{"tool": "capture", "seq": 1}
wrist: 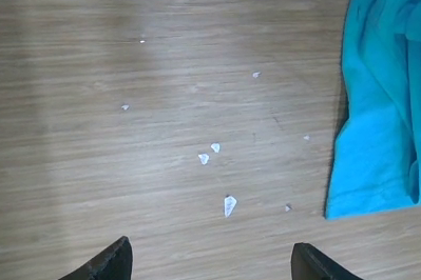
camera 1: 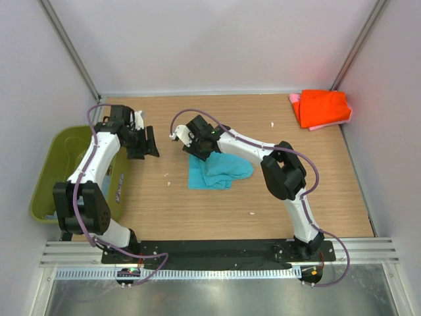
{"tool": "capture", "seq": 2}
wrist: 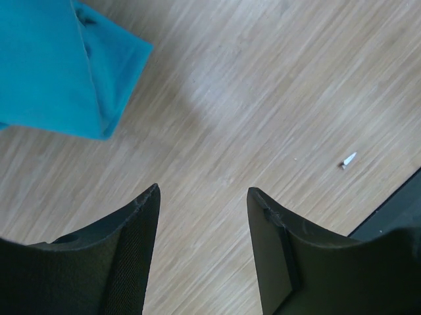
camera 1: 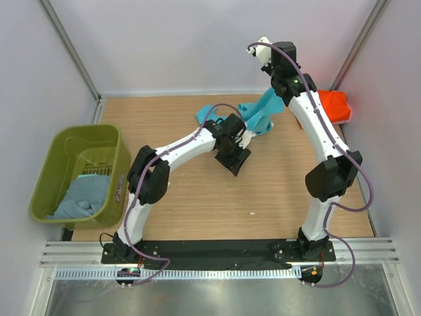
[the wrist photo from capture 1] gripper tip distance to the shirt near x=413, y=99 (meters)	0.209
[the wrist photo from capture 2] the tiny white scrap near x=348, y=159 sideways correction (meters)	0.140 right
